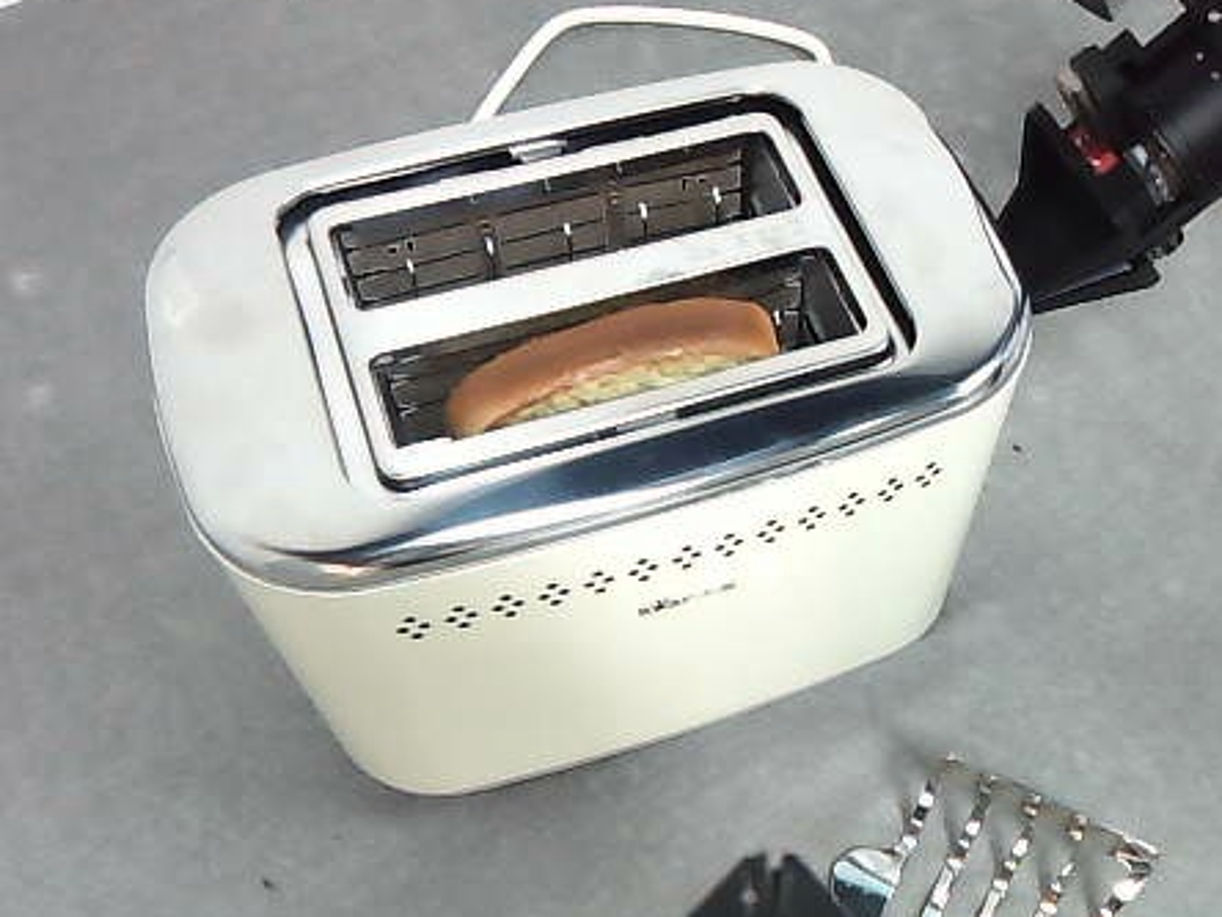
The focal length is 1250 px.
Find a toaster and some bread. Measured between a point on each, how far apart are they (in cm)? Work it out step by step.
Toaster: at (549, 593), depth ≈ 35.2 cm
Bread: at (617, 353), depth ≈ 34.3 cm
Offset in the image plane ≈ 6.9 cm
Depth offset = 35.2 - 34.3 = 0.9 cm
Distance = √(offset in the image plane² + depth offset²) = √(6.9² + 0.9²) = 7.0 cm
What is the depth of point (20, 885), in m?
0.46
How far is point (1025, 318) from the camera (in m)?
0.37
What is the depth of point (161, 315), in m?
0.35
